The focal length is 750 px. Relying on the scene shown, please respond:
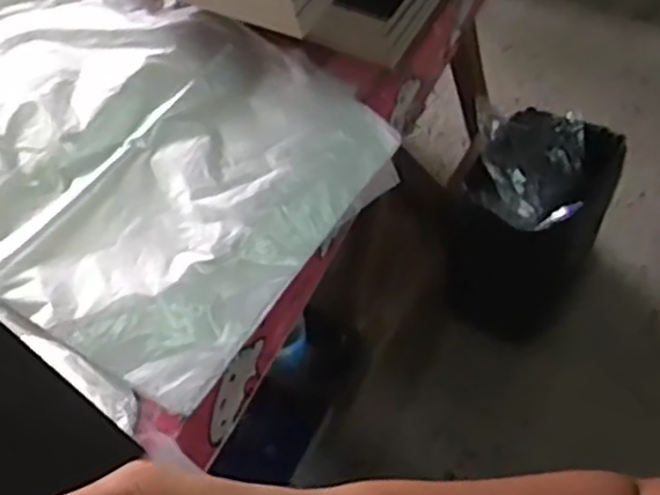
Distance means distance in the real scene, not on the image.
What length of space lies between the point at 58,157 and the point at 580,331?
104.0cm

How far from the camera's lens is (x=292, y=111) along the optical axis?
26.12 inches

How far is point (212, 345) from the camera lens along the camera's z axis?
54.1cm

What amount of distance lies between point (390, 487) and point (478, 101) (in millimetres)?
1100

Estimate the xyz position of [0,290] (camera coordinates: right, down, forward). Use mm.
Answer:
(-245, 32, 558)

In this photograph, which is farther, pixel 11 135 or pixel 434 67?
pixel 434 67

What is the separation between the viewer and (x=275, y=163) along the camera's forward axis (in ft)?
2.068

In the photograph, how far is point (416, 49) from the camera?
0.712 meters

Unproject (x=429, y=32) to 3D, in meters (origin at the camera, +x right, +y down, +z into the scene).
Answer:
(0.094, -0.204, 0.725)

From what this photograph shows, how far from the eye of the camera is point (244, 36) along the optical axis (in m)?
0.711

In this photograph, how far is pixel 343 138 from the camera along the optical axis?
0.649m

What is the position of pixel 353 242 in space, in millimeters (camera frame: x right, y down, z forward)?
(36, -8, 1153)

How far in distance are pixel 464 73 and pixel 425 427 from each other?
0.611 meters

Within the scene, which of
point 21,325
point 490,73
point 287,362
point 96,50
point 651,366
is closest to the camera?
point 21,325

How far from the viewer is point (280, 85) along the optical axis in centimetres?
68.3

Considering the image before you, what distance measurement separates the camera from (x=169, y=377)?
0.522 metres

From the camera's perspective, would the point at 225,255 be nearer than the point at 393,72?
Yes

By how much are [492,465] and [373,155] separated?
787 mm

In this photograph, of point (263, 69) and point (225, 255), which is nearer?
point (225, 255)

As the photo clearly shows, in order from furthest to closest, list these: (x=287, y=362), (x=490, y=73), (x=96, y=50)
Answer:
1. (x=490, y=73)
2. (x=287, y=362)
3. (x=96, y=50)

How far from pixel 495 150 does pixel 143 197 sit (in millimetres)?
777

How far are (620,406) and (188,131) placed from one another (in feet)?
3.539

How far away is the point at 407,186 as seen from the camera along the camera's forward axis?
1295 millimetres
